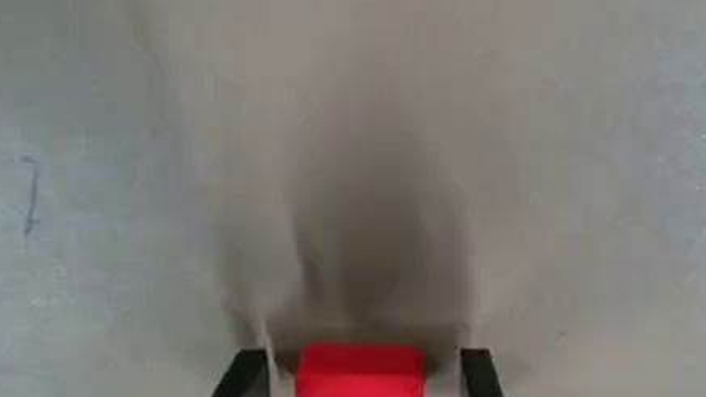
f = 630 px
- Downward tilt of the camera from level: 69°
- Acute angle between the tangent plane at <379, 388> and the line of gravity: 83°
